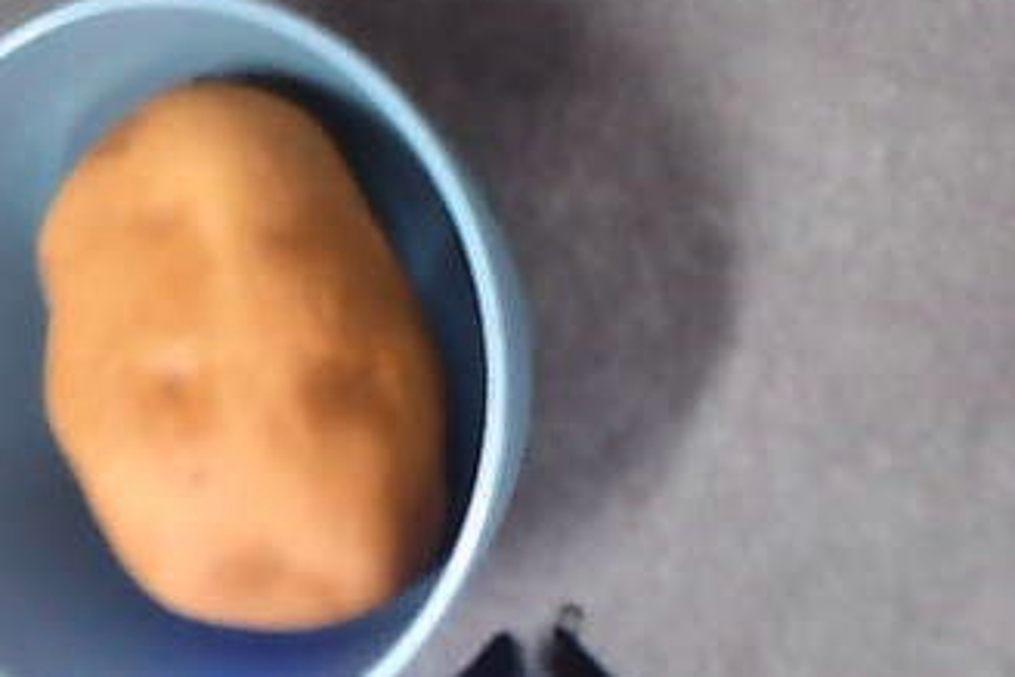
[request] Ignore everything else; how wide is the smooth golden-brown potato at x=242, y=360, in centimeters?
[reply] roughly 6.2 centimeters
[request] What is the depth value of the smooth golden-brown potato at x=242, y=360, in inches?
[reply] roughly 8.6 inches
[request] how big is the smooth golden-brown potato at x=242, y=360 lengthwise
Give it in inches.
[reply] roughly 3.6 inches
